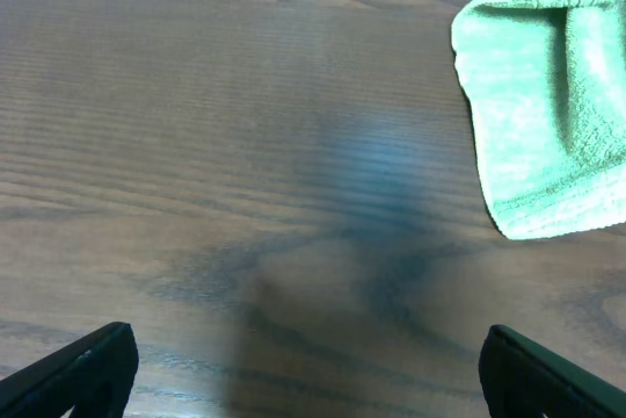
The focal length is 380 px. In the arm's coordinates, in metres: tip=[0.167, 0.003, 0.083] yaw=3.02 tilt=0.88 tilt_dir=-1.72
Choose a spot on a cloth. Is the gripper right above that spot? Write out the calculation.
Cloth: pixel (563, 62)
Going straight down, the gripper lands at: (296, 361)
Gap right in the picture ≈ 0.186 m
Gap up in the picture ≈ 0.197 m
Picture right, in the arm's axes = (cos(yaw), sin(yaw)) = (cos(3.02), sin(3.02)) = (-0.993, 0.121)
Picture up, in the arm's axes = (-sin(yaw), cos(yaw)) = (-0.121, -0.993)
Move = gap right × picture right + gap up × picture up = 0.186 × (-0.993, 0.121) + 0.197 × (-0.121, -0.993) = (-0.209, -0.173) m
New position = tip + move = (0.167, 0.003) + (-0.209, -0.173) = (-0.042, -0.170) m
Length of the move = √((-0.209)² + (-0.173)²) = 0.271 m
Lined up (within 0.02 m)? 0.271 ≥ 0.02, so no
